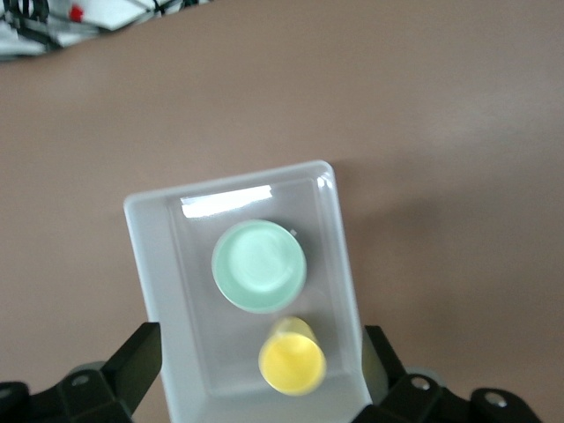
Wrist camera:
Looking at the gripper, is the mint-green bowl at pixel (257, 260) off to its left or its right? Going by the photo, left.
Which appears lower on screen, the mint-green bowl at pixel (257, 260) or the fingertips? In the picture, the fingertips appear lower than the mint-green bowl at pixel (257, 260).
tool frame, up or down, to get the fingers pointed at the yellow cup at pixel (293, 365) Move the gripper down.
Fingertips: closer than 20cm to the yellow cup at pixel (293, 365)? No
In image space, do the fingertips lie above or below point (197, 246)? The fingertips appear below point (197, 246) in the 2D image.
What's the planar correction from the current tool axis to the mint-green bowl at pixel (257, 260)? Go 29mm left and 31mm down.
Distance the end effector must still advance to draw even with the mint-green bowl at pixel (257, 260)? 326mm forward.
